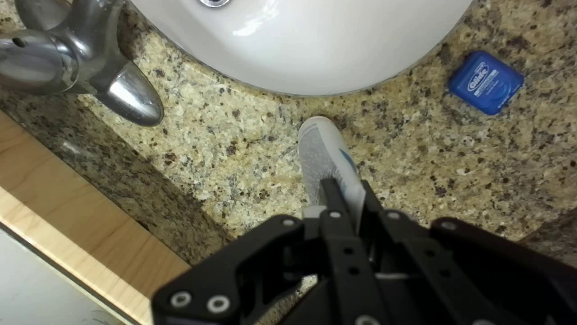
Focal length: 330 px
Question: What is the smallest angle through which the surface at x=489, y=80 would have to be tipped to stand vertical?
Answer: 83°

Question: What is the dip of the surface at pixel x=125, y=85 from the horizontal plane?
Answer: 28°

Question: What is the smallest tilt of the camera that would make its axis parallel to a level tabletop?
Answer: 67°

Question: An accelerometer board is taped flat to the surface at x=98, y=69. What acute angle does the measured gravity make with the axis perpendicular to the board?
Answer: 80°

